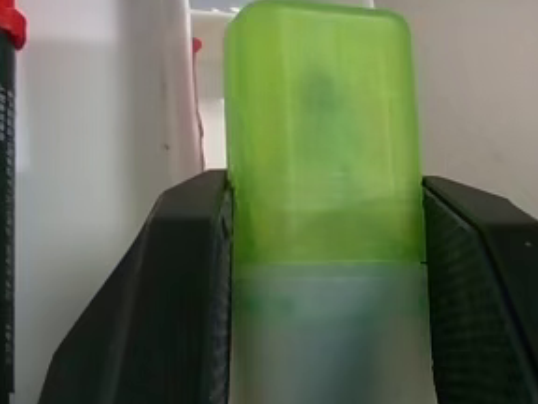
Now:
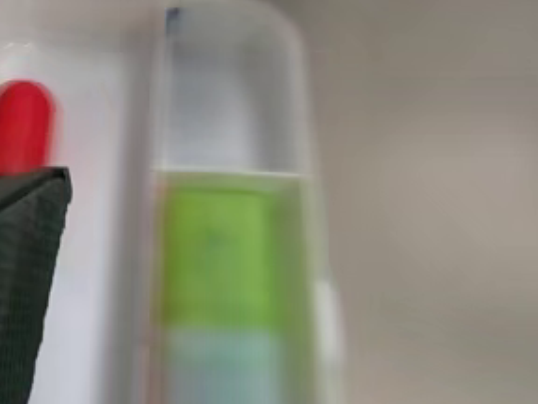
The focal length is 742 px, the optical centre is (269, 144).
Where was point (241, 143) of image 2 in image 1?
out of view
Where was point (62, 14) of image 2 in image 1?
out of view
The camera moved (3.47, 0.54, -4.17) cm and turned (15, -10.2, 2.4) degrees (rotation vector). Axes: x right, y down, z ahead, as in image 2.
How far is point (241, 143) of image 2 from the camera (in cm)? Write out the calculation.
Same point in image 1: out of view, so can't triangulate
Depth: about 20.3 cm
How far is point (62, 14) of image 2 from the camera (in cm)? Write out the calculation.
Same point in image 1: out of view, so can't triangulate
Depth: about 20.8 cm
